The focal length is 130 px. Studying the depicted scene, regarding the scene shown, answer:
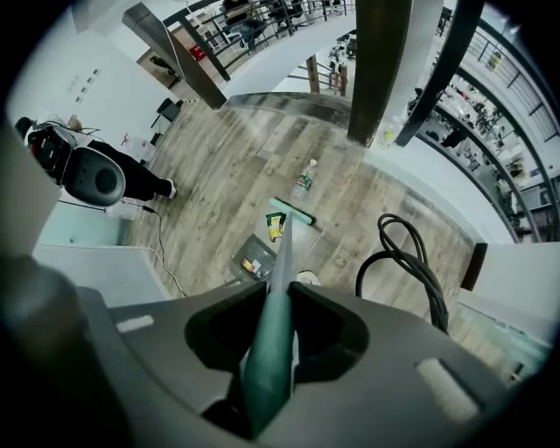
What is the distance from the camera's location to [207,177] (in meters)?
1.00

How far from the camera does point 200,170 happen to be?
104.4 cm

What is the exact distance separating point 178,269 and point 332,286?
4.129ft

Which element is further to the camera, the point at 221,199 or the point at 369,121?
the point at 221,199

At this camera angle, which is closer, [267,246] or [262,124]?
[267,246]

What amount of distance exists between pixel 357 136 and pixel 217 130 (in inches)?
47.19

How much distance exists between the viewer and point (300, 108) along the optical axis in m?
0.83

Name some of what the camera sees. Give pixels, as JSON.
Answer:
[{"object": "green broom handle", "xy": [282, 263]}]

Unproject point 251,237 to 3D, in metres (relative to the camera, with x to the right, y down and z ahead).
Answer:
(-0.181, 0.111, 0.812)

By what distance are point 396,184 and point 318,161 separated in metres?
0.48

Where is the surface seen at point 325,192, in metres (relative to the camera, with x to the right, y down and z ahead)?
(0.254, -0.156, 0.714)

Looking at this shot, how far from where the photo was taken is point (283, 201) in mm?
778

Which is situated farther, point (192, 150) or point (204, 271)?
point (192, 150)

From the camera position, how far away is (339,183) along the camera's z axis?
2.291 ft

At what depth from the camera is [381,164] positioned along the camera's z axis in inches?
23.47

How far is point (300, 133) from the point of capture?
2.639ft

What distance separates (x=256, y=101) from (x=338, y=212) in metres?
1.21

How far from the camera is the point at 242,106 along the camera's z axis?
1020 mm
